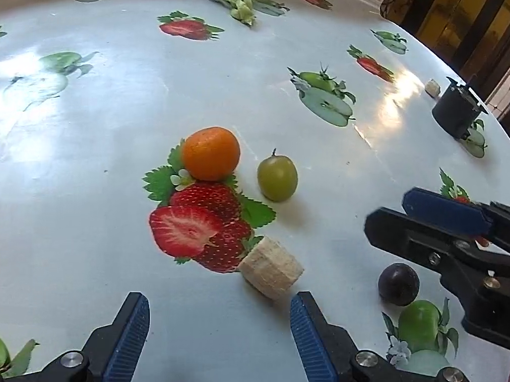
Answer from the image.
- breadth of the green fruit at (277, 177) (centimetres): 2.8
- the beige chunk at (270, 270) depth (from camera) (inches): 5.7
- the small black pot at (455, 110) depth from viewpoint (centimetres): 29.9
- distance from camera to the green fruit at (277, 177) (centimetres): 18.1
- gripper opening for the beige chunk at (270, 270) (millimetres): 25
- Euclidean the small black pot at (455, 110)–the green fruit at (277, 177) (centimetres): 32.0
